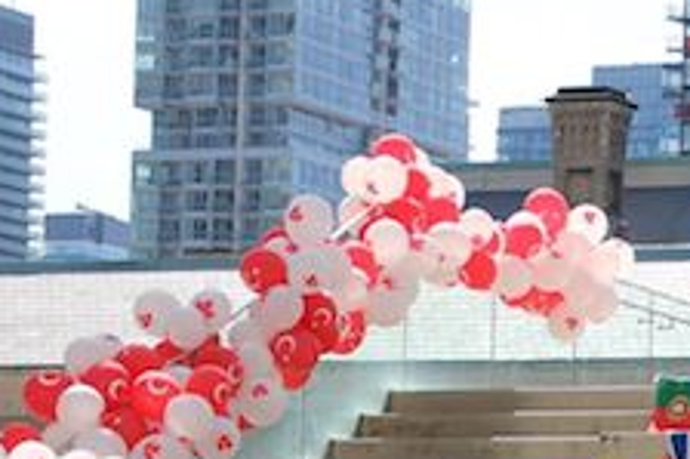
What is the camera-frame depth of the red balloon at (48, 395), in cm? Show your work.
Opposite edges: (61, 369), (38, 421)
True size parallel to the image plane ≈ 28.7 cm
Size in the image = √((61 − 38)² + (421 − 369)²) = 57 px
Focal length ≈ 3590 px
Distance = focal length × true size / size in the image = 3590 × 28.7 / 57 = 1807.6 cm
